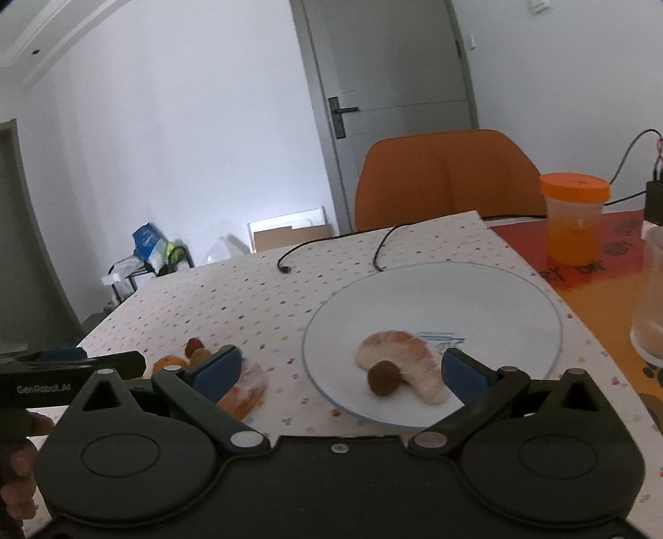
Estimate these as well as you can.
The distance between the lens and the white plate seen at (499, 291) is 26.4 centimetres.
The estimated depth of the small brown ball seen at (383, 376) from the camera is 21.2 centimetres.
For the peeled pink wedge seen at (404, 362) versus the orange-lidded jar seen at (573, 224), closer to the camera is the peeled pink wedge.
